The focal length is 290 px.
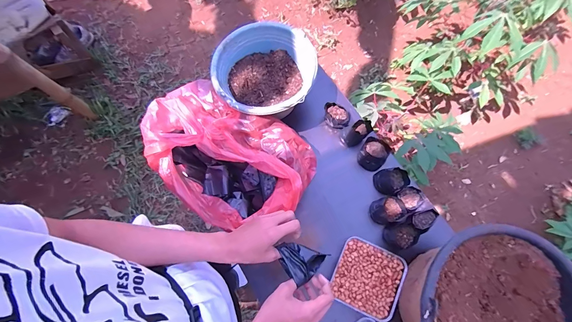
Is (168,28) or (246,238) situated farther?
(168,28)

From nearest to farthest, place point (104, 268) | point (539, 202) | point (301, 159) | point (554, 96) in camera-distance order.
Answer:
point (104, 268) → point (301, 159) → point (539, 202) → point (554, 96)

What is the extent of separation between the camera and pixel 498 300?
546mm

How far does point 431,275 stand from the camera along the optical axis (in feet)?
1.619

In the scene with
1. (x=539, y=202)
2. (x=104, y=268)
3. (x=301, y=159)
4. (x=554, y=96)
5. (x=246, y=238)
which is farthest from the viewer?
(x=554, y=96)

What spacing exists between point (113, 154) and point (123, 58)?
607mm

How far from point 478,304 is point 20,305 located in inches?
26.33

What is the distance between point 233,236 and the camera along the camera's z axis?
0.489 m

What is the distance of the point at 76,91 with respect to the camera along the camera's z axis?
1.563m

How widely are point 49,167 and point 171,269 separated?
1440mm

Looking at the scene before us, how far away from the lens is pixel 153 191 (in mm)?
1492

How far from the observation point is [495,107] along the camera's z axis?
1743mm

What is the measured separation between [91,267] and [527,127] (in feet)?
6.831

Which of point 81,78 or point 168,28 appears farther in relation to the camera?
point 168,28

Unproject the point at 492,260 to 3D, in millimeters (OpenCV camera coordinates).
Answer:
(379, 183, 528)

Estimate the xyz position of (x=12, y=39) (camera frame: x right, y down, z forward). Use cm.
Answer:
(-119.4, -53.2, 125.4)

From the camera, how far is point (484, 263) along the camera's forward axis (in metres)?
0.528

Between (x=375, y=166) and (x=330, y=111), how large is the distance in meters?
0.190

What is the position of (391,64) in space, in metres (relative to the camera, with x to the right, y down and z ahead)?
(0.641, -0.584, 1.734)

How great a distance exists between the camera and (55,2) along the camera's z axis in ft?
5.796

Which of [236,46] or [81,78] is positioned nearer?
[236,46]

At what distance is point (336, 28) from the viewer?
1.899 m

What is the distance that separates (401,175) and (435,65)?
0.809m
